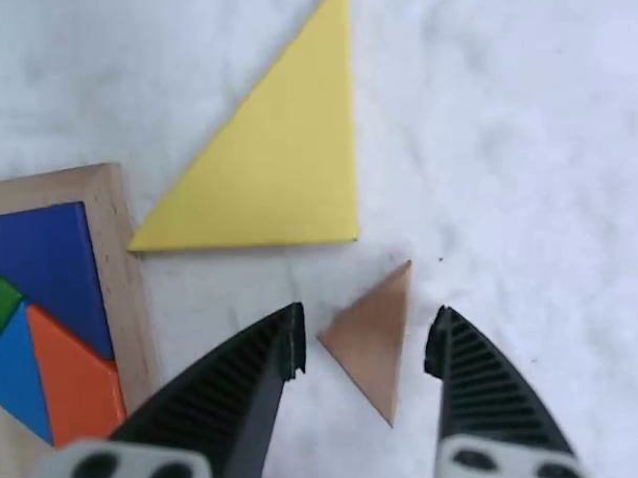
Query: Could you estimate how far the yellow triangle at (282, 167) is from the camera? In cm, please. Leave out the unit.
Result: 13.2
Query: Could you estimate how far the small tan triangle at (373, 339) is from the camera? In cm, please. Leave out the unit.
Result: 13.3
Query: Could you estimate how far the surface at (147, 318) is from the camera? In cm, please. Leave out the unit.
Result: 14.7
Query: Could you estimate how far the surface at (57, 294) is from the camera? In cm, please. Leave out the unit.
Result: 14.5
